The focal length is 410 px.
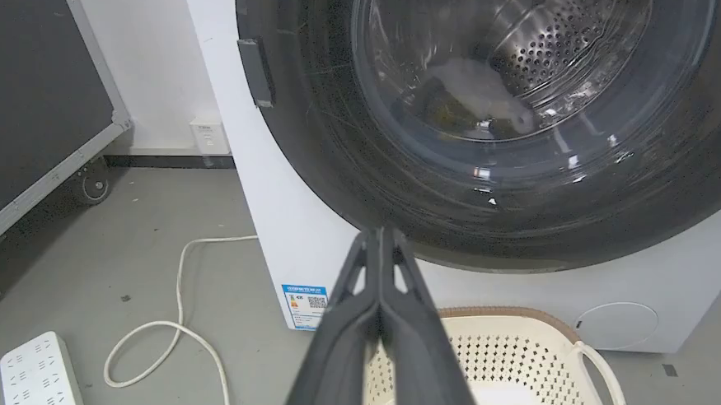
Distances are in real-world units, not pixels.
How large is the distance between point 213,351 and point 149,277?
10.99 inches

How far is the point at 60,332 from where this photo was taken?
2.546 feet

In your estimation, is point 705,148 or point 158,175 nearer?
point 705,148

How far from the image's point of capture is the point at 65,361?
27.30 inches

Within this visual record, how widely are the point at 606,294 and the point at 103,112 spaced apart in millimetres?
1200

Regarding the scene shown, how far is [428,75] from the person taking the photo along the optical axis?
426mm

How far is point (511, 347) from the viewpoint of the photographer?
54.2 centimetres

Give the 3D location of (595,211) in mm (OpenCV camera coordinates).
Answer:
(239, 9, 395)

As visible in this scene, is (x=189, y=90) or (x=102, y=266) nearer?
(x=102, y=266)

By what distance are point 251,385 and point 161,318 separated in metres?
0.257

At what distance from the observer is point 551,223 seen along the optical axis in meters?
0.412

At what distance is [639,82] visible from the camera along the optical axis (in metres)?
0.381

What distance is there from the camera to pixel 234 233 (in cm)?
95.6

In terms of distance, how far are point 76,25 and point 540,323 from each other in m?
1.175

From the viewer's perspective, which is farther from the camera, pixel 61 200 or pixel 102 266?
pixel 61 200

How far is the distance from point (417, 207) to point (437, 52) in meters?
0.163

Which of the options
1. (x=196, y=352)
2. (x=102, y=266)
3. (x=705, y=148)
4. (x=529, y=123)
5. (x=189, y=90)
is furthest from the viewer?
(x=189, y=90)

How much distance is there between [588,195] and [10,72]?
106.2 cm

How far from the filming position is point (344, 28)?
0.379m

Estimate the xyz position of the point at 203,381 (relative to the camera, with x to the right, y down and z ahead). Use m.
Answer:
(-0.255, 0.291, 0.652)

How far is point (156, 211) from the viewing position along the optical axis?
1.072 m

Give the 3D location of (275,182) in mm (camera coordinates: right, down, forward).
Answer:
(-102, -23, 492)

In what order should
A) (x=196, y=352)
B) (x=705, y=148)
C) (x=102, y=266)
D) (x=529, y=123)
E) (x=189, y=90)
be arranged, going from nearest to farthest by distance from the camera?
1. (x=705, y=148)
2. (x=529, y=123)
3. (x=196, y=352)
4. (x=102, y=266)
5. (x=189, y=90)
